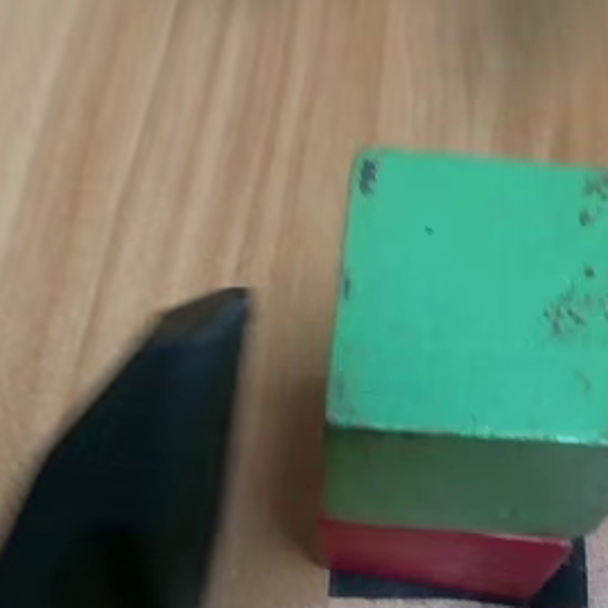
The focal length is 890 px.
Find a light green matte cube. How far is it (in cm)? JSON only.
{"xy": [493, 392], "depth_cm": 10.4}
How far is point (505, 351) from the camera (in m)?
0.11
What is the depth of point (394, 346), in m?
0.11
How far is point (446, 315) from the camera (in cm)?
10.9
